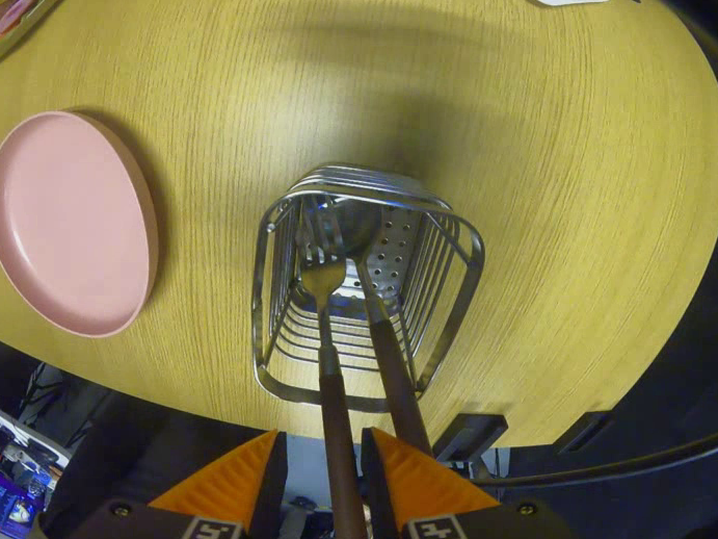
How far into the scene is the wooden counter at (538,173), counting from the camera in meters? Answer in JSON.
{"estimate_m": 0.199}
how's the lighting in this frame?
The tabletop is brightly lit with some soft shadows, while the area beyond its edge is dark.
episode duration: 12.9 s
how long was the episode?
The episode was 12.9 s long.
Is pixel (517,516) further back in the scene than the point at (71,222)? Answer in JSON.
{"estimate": false}
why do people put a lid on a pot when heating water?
A lid traps heat and steam, so the water boils faster.
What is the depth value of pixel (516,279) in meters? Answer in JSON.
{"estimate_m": 0.229}
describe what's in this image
A wrist or gripper camera looks down at a wooden table with a metal wire basket holding a fork and another dark-handled utensil, with a pink dish to the left and orange gripper fingers at the bottom.
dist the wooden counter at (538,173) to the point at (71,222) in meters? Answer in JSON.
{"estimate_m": 0.357}
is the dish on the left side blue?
No, it's pink.
